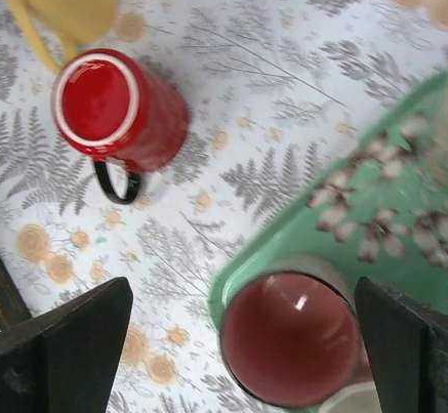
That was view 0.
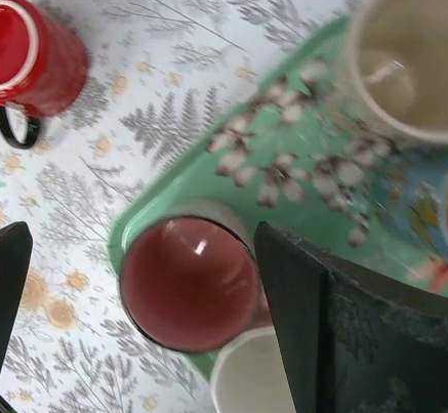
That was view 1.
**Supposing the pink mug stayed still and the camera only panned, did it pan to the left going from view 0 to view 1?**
no

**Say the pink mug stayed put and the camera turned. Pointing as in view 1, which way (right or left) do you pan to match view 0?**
left

